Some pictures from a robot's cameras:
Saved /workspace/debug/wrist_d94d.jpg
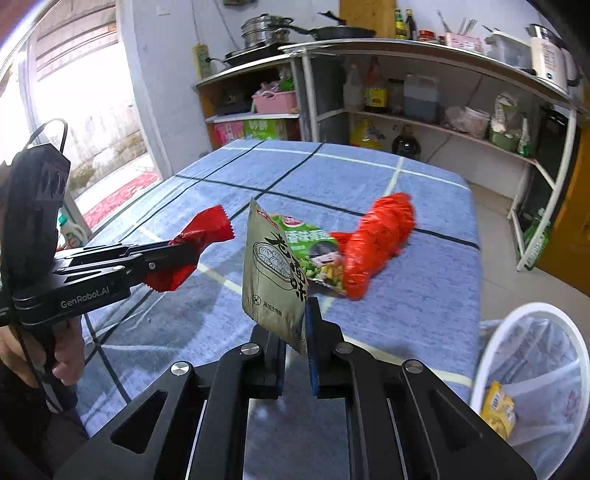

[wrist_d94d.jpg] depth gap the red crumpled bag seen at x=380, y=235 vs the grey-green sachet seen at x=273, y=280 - 9 centimetres.
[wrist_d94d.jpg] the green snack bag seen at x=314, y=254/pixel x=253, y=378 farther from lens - The green snack bag seen at x=314, y=254.
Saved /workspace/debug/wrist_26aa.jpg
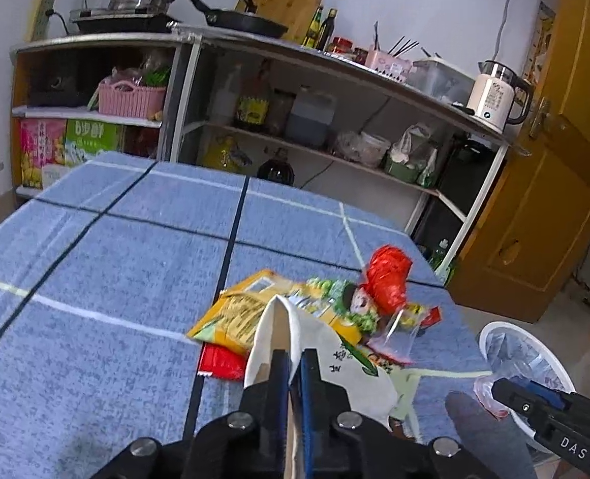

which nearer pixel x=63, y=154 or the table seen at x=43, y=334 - The table seen at x=43, y=334.
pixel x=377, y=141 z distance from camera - 114 centimetres.
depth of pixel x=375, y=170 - 117 centimetres.
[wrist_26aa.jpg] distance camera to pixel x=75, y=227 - 28 centimetres.
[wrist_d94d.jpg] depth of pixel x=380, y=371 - 7 centimetres.
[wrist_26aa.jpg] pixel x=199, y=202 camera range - 41 centimetres.
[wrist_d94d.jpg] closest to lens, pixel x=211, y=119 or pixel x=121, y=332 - Pixel x=121, y=332.
